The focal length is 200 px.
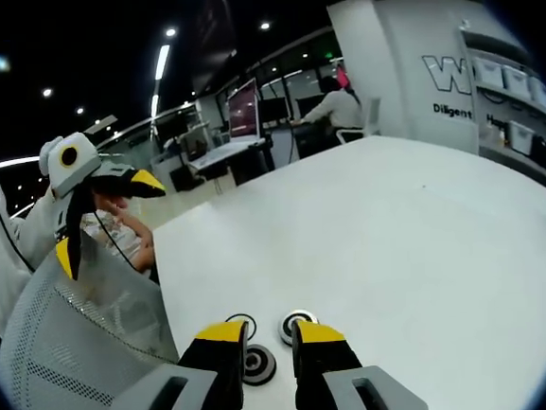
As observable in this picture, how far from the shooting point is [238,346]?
0.073m

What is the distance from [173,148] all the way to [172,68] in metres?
1.685

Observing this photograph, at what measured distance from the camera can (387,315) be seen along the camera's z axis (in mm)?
171

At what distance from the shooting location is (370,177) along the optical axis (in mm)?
504

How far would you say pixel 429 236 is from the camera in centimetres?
25.7

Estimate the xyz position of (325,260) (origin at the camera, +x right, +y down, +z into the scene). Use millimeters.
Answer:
(76, 80, 276)

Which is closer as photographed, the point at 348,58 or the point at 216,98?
the point at 348,58

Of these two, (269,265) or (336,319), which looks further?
(269,265)

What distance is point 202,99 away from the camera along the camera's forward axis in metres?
4.599

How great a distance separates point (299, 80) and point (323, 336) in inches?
170.41

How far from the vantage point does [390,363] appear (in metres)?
0.122

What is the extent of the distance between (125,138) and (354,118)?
5.027 m

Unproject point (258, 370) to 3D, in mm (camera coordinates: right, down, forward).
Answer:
(-13, 151, 137)

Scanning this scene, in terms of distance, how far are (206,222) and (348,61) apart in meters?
2.487

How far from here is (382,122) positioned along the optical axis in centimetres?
177.8

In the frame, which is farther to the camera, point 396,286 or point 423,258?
point 423,258

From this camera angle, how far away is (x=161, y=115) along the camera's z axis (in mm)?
4255
